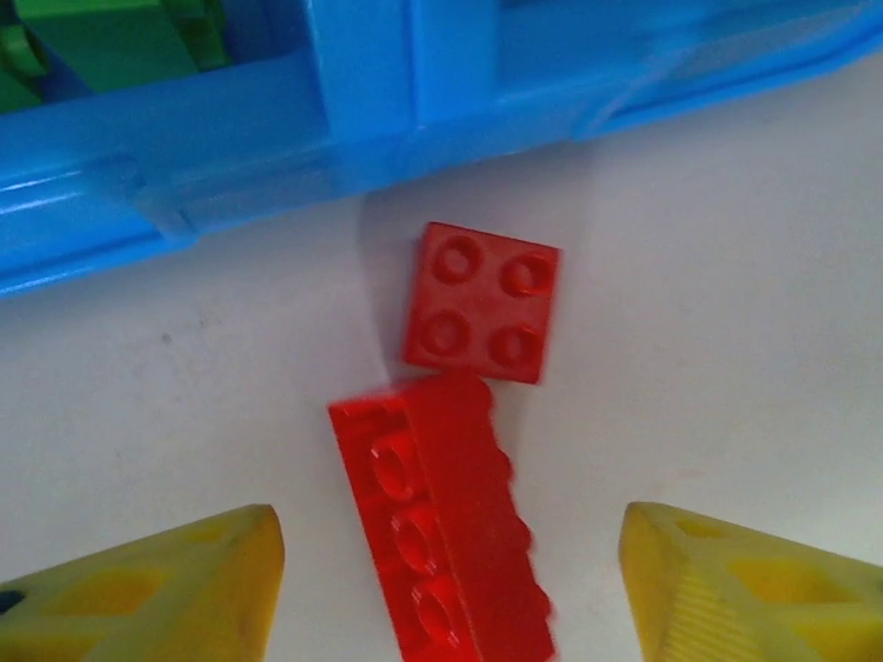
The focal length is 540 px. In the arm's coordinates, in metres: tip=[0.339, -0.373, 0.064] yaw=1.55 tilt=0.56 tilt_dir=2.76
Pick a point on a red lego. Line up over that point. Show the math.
Red lego: at (428, 469)
Going straight down, the gripper lands at: (436, 512)
Gap right in the picture ≈ -0.002 m
Gap up in the picture ≈ 0.009 m
Picture right, in the arm's axes = (cos(yaw), sin(yaw)) = (cos(1.55), sin(1.55)) = (0.021, 1.000)
Picture up, in the arm's axes = (-sin(yaw), cos(yaw)) = (-1.000, 0.021)
Move = gap right * picture right + gap up * picture up = -0.002 * (0.021, 1.000) + 0.009 * (-1.000, 0.021) = (-0.009, -0.002) m
Goal = tip + move = (0.339, -0.373) + (-0.009, -0.002) = (0.330, -0.375) m
Distance to move = sqrt((-0.009)^2 + (-0.002)^2) = 0.009 m
Already lined up (within 0.02 m)? 0.009 < 0.02, so yes
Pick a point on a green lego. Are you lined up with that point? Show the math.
Green lego: at (117, 44)
Going straight down, the gripper lands at: (436, 512)
Gap right in the picture ≈ -0.055 m
Gap up in the picture ≈ 0.081 m
Picture right, in the arm's axes = (cos(yaw), sin(yaw)) = (cos(1.55), sin(1.55)) = (0.021, 1.000)
Picture up, in the arm's axes = (-sin(yaw), cos(yaw)) = (-1.000, 0.021)
Move = gap right * picture right + gap up * picture up = -0.055 * (0.021, 1.000) + 0.081 * (-1.000, 0.021) = (-0.082, -0.053) m
Goal = tip + move = (0.339, -0.373) + (-0.082, -0.053) = (0.257, -0.426) m
Distance to move = sqrt((-0.082)^2 + (-0.053)^2) = 0.098 m
Lined up (within 0.02 m)? 0.098 >= 0.02, so no
